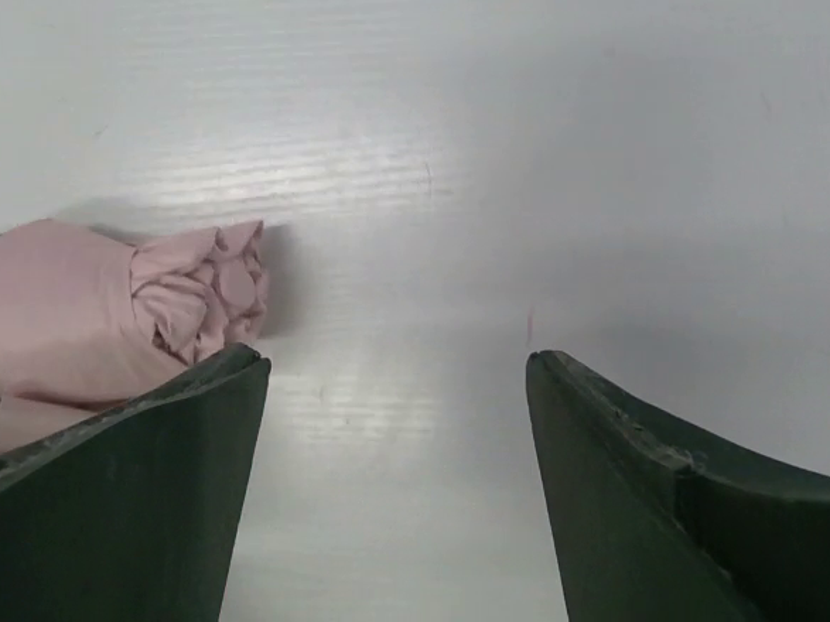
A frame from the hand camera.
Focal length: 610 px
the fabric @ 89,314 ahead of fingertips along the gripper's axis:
3.8cm
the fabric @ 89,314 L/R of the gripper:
left
